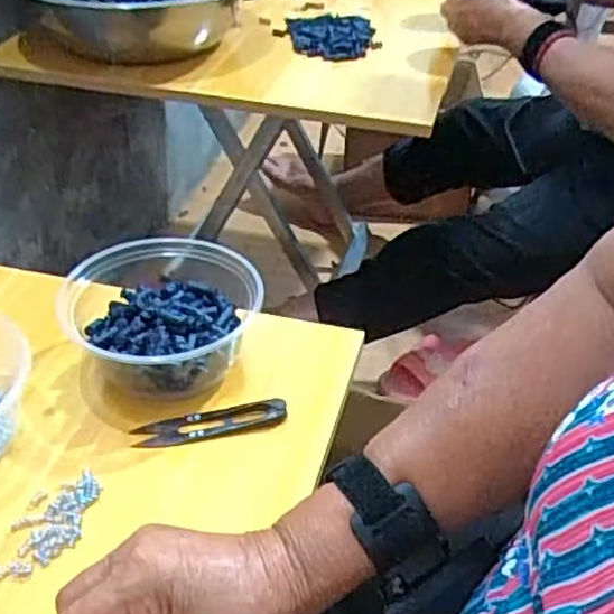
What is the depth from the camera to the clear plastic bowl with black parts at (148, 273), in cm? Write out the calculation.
Opposite edges: (57, 307), (262, 307)
True size across the line of sight ≈ 14.4 cm
Apparent size = 262 − 57 = 205 px
Focal length ≈ 730 px
Distance from the camera = focal length × true size / apparent size = 730 × 14.4 / 205 = 51.3 cm
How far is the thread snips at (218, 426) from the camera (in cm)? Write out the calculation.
Opposite edges: (131, 434), (286, 404)
True size across the line of sight ≈ 10.6 cm
Apparent size = √((286 − 131)² + (434 − 404)²) = 158 px
Distance from the camera = focal length × true size / apparent size = 730 × 10.6 / 158 = 49.0 cm
